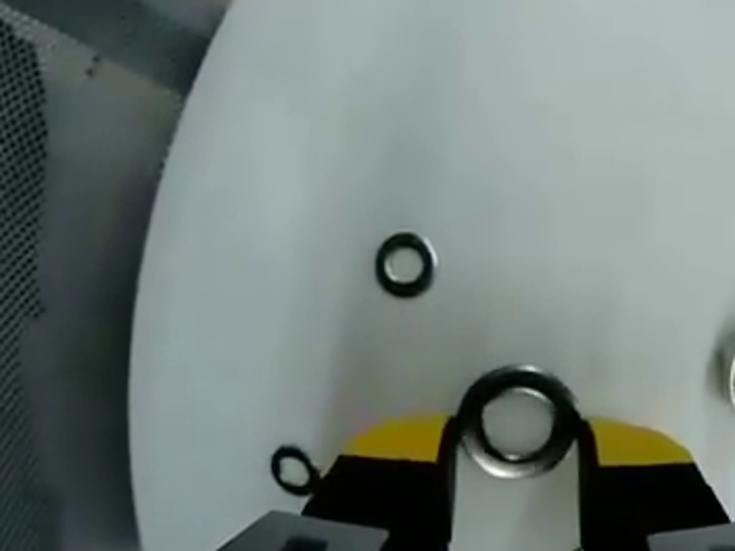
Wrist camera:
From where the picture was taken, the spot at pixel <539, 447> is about 11.9 centimetres away.
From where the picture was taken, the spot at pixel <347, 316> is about 14.1 centimetres away.
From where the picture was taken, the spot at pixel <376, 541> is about 6.2 centimetres away.
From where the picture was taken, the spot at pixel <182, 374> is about 16.3 centimetres away.
